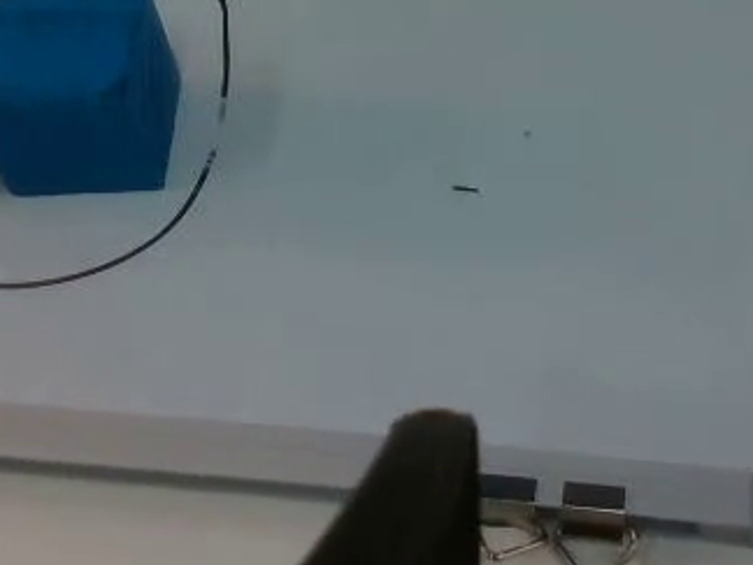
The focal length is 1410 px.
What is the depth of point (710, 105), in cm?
48.4
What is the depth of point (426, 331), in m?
0.433
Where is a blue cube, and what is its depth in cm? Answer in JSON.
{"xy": [73, 87], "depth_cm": 43.2}
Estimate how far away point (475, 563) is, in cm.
10.8
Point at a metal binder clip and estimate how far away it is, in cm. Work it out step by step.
Pixel: (591, 517)
Opposite edges: (554, 538), (637, 538)
Apparent size = 637 - 554 = 83 px
Physical size ≈ 2.3 cm
Depth = focal length · physical size / apparent size = 1410 · 2.3 / 83 = 39.1 cm
